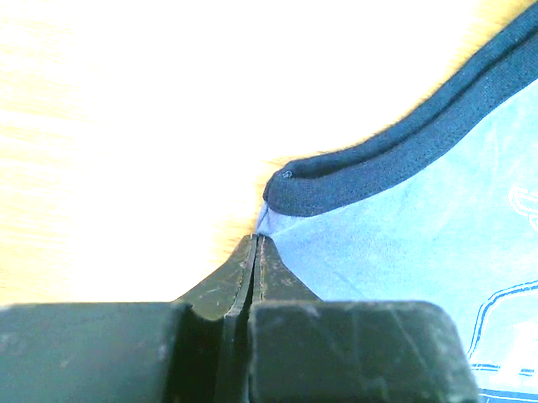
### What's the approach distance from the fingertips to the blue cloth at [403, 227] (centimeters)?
0.9

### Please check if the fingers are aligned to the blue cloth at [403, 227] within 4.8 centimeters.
no

